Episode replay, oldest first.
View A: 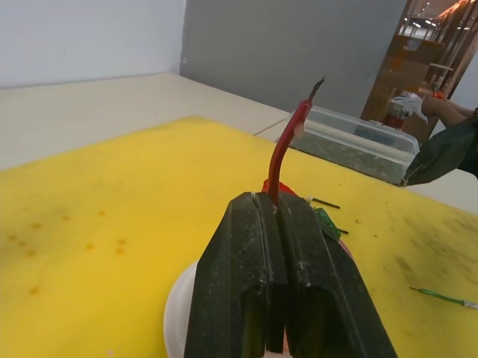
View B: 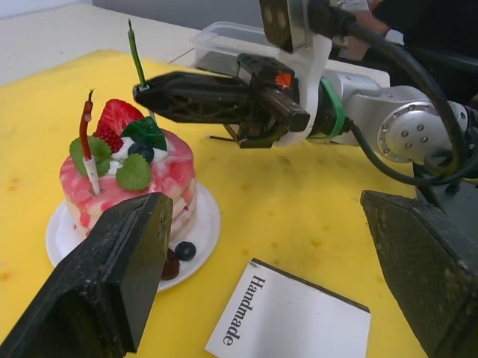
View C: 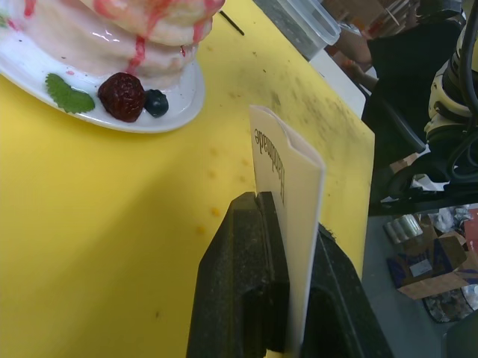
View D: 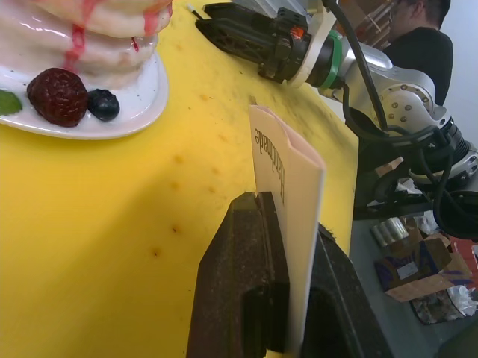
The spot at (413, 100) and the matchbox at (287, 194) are 26.9 cm apart.
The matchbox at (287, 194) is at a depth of 6.5 cm.
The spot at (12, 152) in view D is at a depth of 10.7 cm.
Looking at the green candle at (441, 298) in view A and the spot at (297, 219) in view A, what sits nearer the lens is the spot at (297, 219) in view A.
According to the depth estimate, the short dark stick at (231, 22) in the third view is 29.5 cm from the camera.
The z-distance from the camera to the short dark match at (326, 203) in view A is 34.3 cm.
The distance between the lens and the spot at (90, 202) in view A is 27.3 cm.
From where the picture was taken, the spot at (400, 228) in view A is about 32.8 cm away.
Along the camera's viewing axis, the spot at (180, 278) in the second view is 19.1 cm out.
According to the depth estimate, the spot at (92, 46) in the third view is 11.6 cm from the camera.
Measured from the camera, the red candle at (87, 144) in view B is 15.8 cm away.
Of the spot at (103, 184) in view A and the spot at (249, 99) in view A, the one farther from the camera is the spot at (249, 99) in view A.
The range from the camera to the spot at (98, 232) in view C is 11.0 cm.
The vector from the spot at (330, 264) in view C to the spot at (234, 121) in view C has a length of 15.5 cm.
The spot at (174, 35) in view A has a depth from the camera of 82.1 cm.
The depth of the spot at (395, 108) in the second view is 24.0 cm.
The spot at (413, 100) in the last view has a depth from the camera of 27.3 cm.
